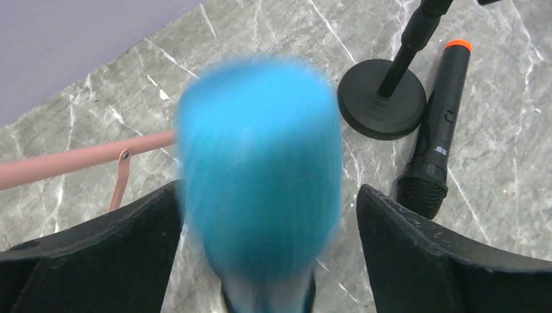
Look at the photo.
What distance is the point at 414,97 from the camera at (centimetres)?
Somewhere near 38.7 centimetres.

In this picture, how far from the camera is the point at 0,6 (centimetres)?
Its depth is about 30.8 centimetres.

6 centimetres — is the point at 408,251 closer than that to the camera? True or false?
False

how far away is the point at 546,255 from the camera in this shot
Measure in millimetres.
I'd estimate 338 millimetres.

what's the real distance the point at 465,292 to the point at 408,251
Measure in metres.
Around 0.028 metres.

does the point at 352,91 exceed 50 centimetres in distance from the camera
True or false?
False

